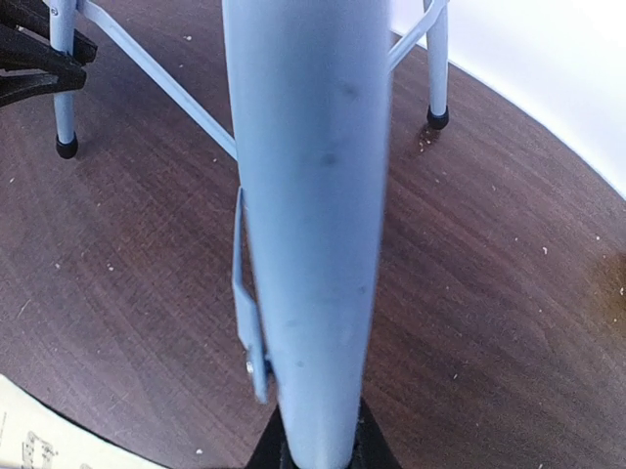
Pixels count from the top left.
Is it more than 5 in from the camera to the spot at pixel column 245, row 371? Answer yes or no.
Yes
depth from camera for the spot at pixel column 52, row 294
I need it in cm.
17.9 cm or so.
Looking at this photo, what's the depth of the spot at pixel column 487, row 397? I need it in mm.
I'd estimate 180 mm.
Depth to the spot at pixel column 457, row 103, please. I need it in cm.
Somewhere near 29.7 cm.
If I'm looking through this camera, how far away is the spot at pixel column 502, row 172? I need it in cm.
That's 26.3 cm.
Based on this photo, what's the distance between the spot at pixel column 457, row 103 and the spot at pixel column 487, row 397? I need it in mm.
~267 mm
